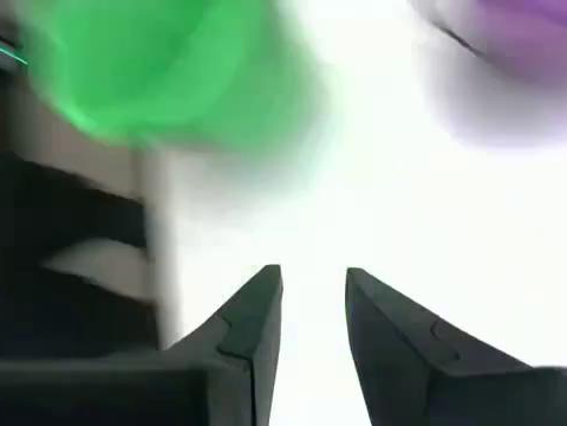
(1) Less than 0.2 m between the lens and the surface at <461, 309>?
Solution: No
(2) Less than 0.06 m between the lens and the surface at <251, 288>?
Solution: No
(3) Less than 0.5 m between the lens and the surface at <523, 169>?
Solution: Yes
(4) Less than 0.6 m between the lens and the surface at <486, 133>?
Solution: Yes
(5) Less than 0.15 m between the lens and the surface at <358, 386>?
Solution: No
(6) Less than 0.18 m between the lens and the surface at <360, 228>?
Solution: No
